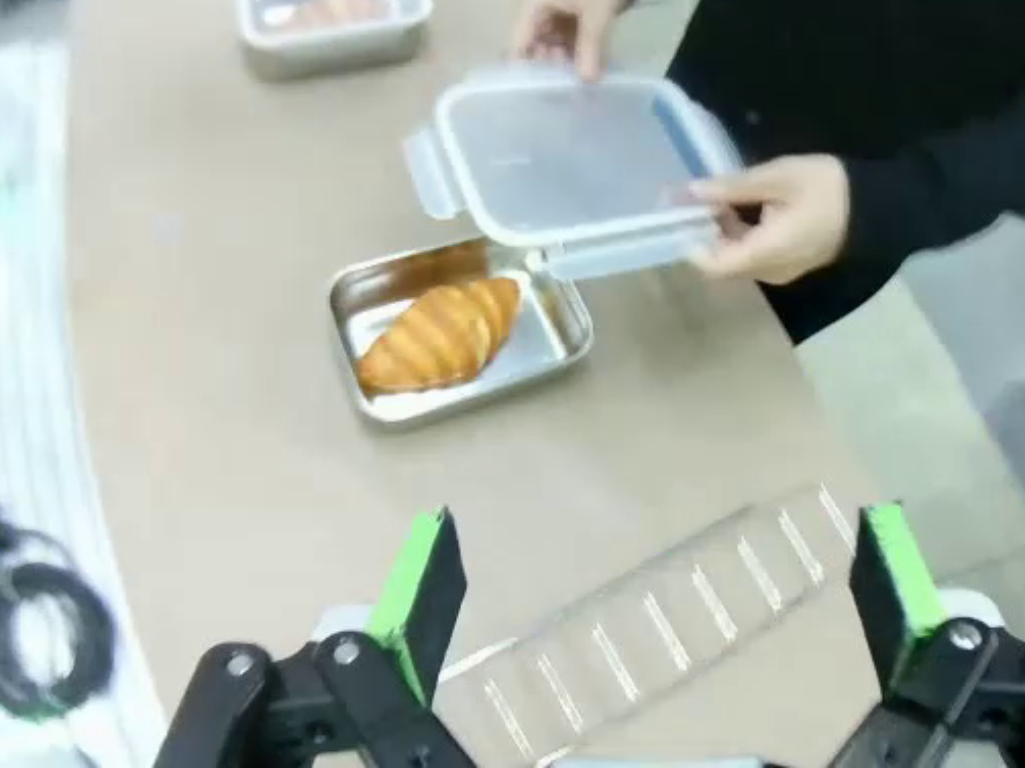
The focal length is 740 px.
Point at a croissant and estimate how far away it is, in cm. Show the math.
Position in the image: (441, 341)
Opposite edges: (369, 348), (512, 325)
Apparent size = sqrt((512 - 369)**2 + (348 - 325)**2) = 145 px
Real size ~ 11.2 cm
Distance from the camera = focal length * real size / apparent size = 740 * 11.2 / 145 = 57.2 cm
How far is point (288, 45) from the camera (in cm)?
62.6
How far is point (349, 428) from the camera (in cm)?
52.4
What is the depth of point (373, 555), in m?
0.481
